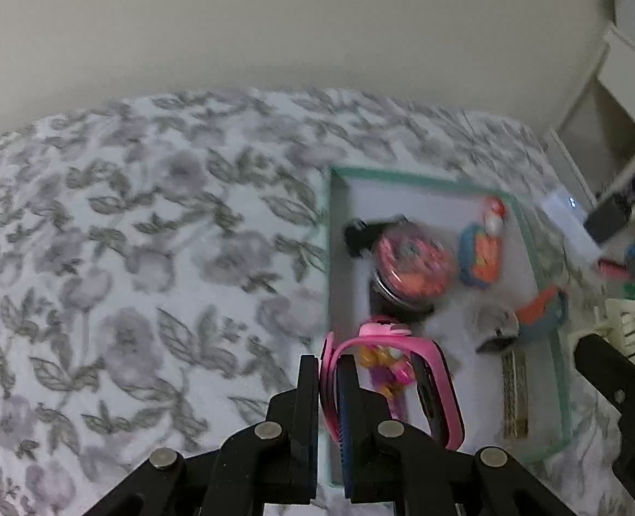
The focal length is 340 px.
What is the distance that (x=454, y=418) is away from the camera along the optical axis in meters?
0.104

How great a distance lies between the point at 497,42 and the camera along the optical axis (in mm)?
397

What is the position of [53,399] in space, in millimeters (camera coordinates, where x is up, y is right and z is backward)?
(-124, -243, -214)

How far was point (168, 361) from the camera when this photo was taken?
25.1cm

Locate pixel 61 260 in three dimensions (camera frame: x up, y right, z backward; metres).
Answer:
(0.003, -0.278, -0.286)

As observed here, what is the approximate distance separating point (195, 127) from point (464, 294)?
38.0 centimetres

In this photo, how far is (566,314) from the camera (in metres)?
0.227

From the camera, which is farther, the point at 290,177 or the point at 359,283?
the point at 290,177

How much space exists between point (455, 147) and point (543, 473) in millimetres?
417

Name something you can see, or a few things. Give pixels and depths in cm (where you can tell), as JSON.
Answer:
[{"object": "pink watch", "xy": [411, 384]}, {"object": "floral cloth", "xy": [117, 286], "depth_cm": 27.9}]

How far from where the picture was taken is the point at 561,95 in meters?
0.455

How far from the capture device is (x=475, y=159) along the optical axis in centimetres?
41.9

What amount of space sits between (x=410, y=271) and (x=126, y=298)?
25.2 centimetres

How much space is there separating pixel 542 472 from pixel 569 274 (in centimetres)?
24.4

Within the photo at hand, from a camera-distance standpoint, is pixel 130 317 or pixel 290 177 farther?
pixel 290 177

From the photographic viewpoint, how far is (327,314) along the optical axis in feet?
0.920

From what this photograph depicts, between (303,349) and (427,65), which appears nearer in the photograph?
(303,349)

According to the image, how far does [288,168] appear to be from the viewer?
369mm
